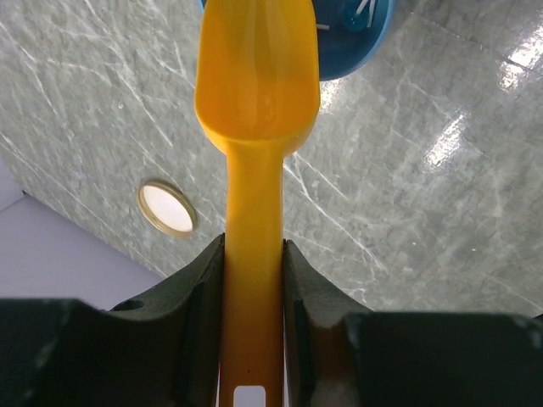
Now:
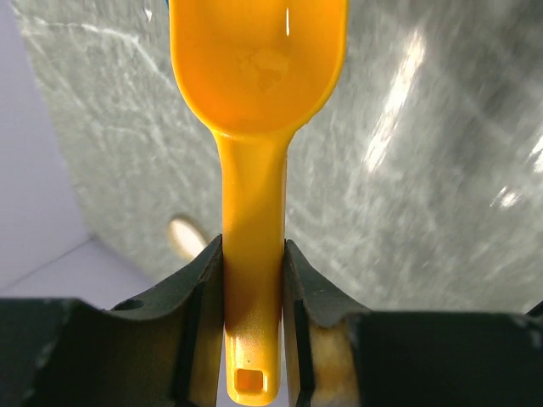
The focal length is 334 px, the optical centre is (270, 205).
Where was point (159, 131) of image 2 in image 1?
[130, 72]
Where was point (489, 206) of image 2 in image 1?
out of view
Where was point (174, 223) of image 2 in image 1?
[147, 187]
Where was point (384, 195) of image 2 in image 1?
[447, 174]
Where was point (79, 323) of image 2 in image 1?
on the gripper
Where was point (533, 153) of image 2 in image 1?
out of view
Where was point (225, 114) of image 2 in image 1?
moved
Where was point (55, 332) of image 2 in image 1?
on the gripper
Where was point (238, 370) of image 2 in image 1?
moved
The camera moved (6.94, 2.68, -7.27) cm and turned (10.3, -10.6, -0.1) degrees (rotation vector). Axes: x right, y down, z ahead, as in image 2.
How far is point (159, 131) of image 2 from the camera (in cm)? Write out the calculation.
Same point in image 1: (130, 72)
Lens distortion: small
Without the rotation = (130, 72) rotated by (-10.3, 10.6, 0.1) degrees = (203, 143)
Disparity in x = 203 - 159 = 44 px
Pixels from centre = 203 - 270 = -67 px
Depth = (focal length × move right - pixels from centre × move ahead) / disparity = (334 × 6.94 - (-67) × (-7.27)) / 44 = (2317.96 - 487.09) / 44 = 1830.87 / 44 = 41.6 cm
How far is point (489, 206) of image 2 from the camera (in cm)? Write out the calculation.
Same point in image 1: out of view, so can't triangulate
Depth ≈ 23.6 cm
